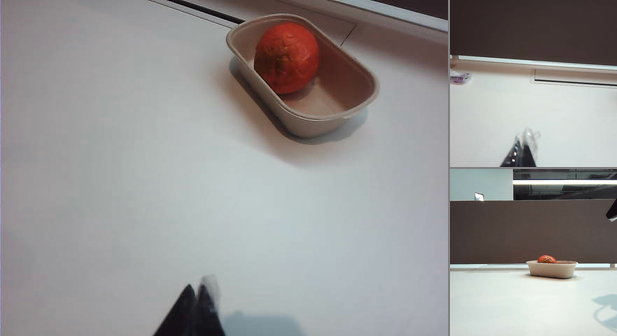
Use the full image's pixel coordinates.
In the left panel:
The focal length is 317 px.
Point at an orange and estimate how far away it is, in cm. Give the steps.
Location: (286, 56)
Edges: (264, 33), (312, 80)
Size in pixels = √((312 - 264)² + (80 - 33)²) = 67 px
Actual size ≈ 7.5 cm
Distance from the camera = focal length · actual size / size in pixels = 317 · 7.5 / 67 = 35.5 cm
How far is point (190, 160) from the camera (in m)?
0.336
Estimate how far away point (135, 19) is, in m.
0.505
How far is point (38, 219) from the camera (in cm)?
29.6
